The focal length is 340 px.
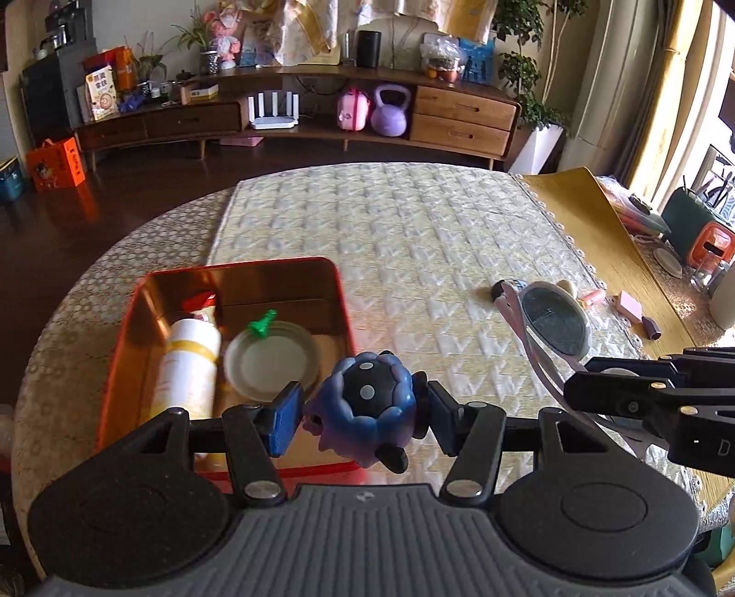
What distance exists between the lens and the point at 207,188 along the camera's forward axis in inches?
55.60

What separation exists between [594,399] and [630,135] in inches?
73.04

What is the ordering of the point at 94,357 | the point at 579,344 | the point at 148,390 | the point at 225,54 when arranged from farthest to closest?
the point at 225,54
the point at 94,357
the point at 148,390
the point at 579,344

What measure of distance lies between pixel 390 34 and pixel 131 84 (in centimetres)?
153.2

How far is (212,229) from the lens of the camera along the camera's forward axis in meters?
0.42

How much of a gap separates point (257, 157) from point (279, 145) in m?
0.18

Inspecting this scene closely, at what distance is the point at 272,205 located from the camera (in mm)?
456

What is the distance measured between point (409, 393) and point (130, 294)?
0.36 meters

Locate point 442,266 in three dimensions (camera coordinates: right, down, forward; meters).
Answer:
(0.093, -0.048, 0.399)

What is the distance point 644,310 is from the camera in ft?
1.27

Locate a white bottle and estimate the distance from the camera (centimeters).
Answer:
(189, 363), 22.5 centimeters

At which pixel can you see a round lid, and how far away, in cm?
(274, 361), 26.0 cm

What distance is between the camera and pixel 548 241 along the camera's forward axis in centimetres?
46.8

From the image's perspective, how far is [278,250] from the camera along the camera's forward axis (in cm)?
39.3

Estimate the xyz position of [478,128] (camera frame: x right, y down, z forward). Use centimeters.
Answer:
(55.4, -86.0, 144.1)

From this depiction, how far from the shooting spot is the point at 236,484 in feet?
0.20

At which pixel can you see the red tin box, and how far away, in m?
[124, 331], 0.224 m

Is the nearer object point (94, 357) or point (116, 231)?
point (94, 357)

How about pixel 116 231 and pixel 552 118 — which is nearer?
pixel 116 231

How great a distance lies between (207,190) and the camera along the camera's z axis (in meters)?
1.39
